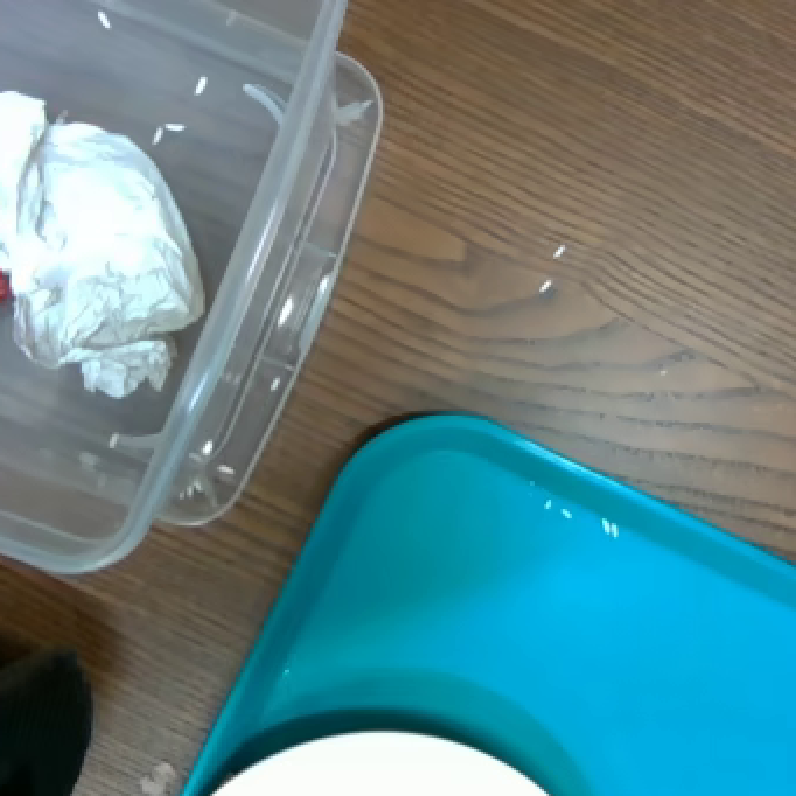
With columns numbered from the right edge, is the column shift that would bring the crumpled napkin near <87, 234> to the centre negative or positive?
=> negative
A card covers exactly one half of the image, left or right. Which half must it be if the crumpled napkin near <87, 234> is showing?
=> right
